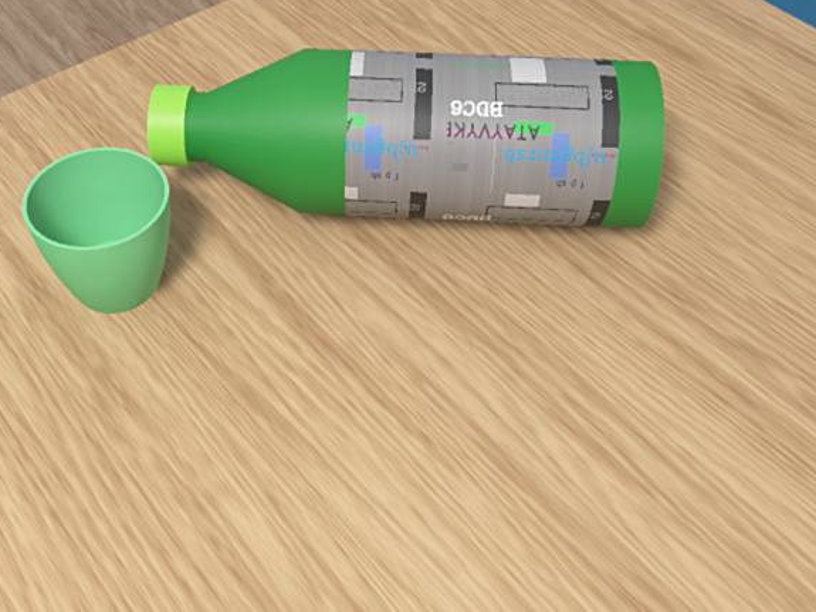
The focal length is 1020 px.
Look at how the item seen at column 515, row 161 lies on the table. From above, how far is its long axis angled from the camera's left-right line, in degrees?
1

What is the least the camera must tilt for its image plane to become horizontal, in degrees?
39

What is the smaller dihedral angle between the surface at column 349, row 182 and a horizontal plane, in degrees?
83

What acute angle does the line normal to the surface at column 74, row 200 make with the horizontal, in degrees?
10

